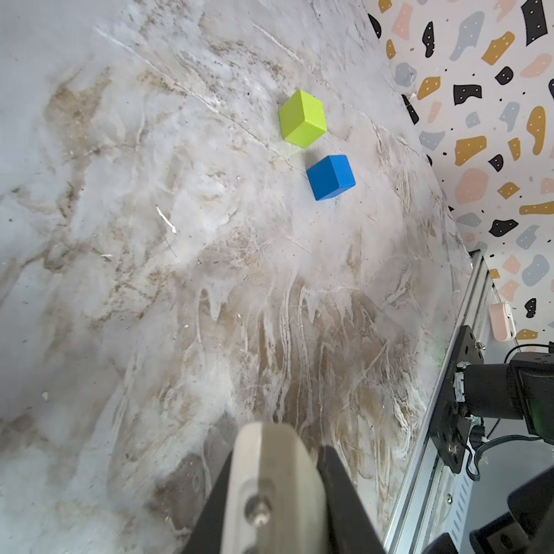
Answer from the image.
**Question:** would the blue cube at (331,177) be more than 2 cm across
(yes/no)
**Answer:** yes

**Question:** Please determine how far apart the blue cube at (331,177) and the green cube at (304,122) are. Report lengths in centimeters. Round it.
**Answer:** My estimate is 5 cm.

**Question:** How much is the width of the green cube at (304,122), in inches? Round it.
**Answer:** Best guess: 2 in.

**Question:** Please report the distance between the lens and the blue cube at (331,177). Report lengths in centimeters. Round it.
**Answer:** I'd say 29 cm.

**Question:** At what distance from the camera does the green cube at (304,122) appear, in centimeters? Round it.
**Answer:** 27 cm, roughly.

